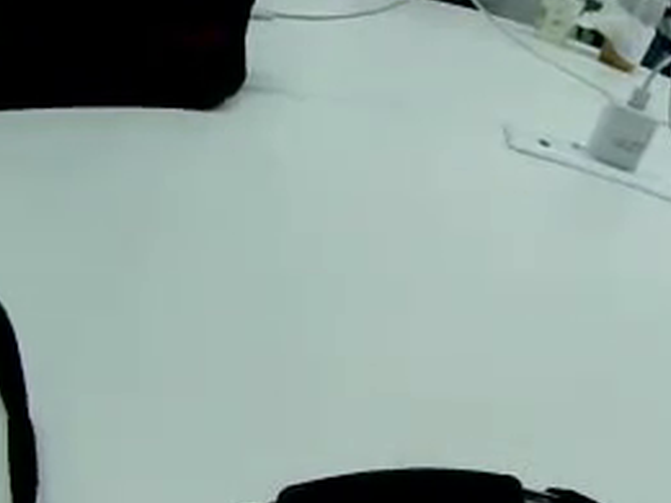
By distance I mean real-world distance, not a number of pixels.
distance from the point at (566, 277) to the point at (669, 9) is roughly 116.2 in
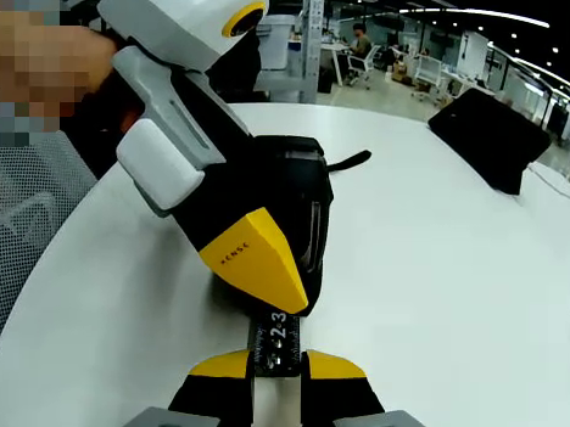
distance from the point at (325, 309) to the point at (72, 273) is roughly 8.0 in
